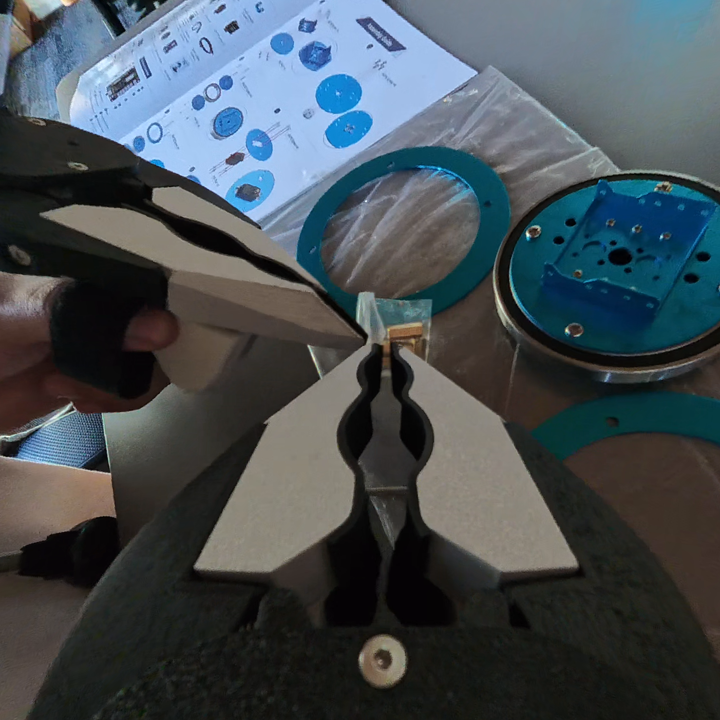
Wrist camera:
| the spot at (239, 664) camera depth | 1.9 inches |
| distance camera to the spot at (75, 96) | 17.9 inches |
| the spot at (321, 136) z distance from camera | 11.5 inches |
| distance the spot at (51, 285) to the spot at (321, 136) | 8.4 inches |
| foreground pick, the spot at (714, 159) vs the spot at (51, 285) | the spot at (51, 285) |
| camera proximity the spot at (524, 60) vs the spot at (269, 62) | the spot at (524, 60) |
